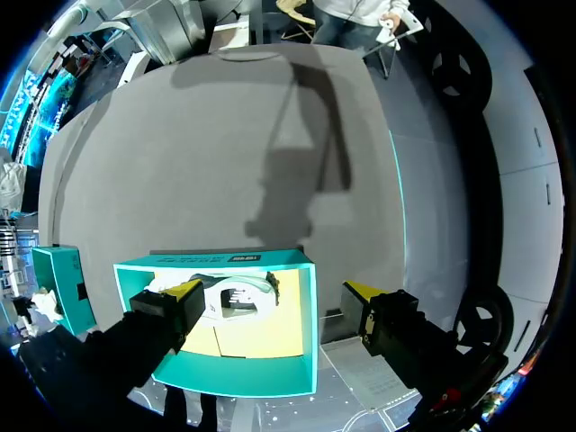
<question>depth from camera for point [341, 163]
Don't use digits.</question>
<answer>four hundred eighteen millimetres</answer>
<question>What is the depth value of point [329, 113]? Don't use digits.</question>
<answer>four hundred twenty-two millimetres</answer>
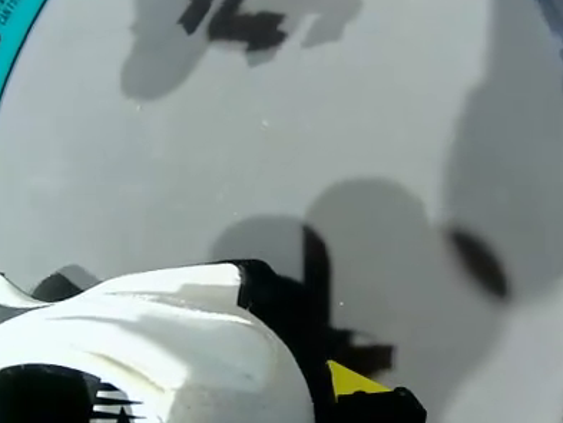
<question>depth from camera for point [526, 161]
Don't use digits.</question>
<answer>one hundred fifty-eight millimetres</answer>
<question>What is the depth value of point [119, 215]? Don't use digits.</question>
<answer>one hundred eighty-eight millimetres</answer>
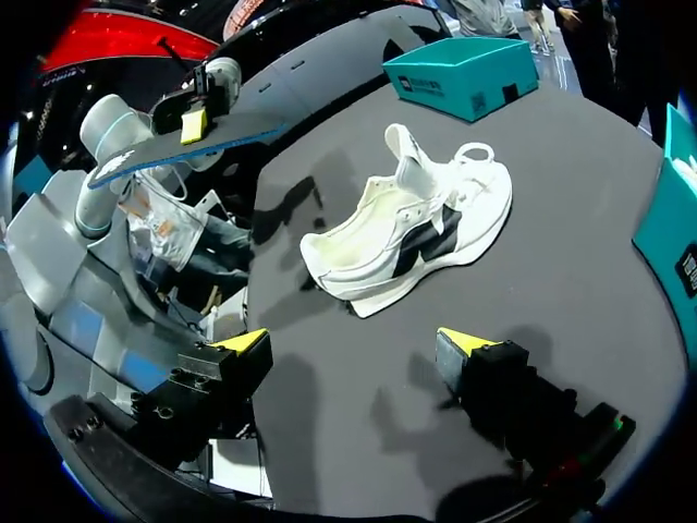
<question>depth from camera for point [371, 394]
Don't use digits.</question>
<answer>two hundred thirty millimetres</answer>
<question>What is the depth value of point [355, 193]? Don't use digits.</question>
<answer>four hundred sixty-one millimetres</answer>
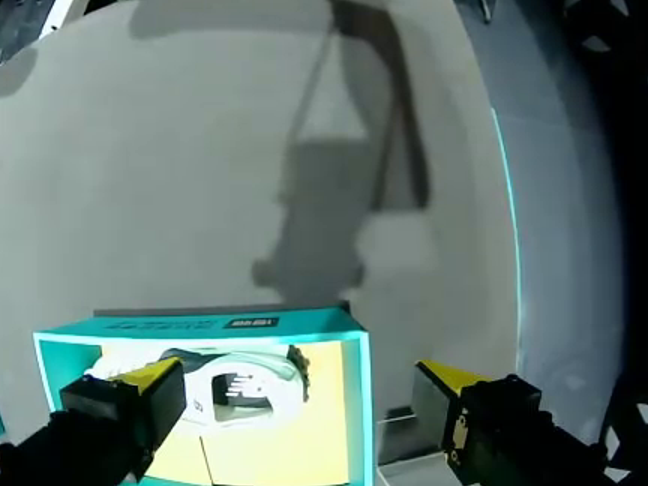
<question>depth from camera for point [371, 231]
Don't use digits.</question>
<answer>four hundred fifteen millimetres</answer>
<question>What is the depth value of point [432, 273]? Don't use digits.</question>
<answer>four hundred eighteen millimetres</answer>
